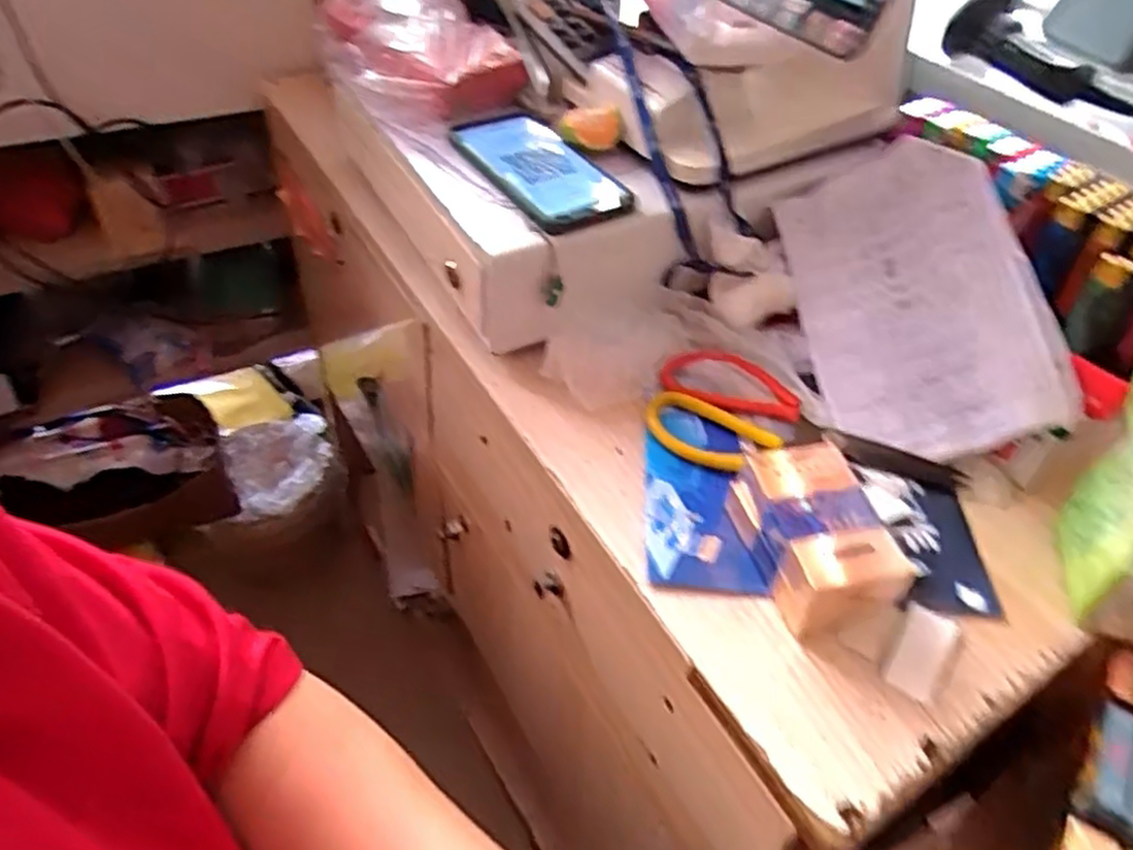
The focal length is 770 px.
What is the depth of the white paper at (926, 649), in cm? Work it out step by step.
Opposite edges: (940, 615), (904, 696)
Actual span across the line of sight ≈ 4.6 cm
Span in pixels = √((940 - 904)² + (696 - 615)²) = 89 px
Depth = focal length · actual span / span in pixels = 770 · 4.6 / 89 = 39.8 cm
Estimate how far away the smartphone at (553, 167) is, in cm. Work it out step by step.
Opposite edges: (451, 131), (633, 209)
Actual span across the line of sight ≈ 14.1 cm
Span in pixels = √((633 - 451)² + (209 - 131)²) = 198 px
Depth = focal length · actual span / span in pixels = 770 · 14.1 / 198 = 54.8 cm
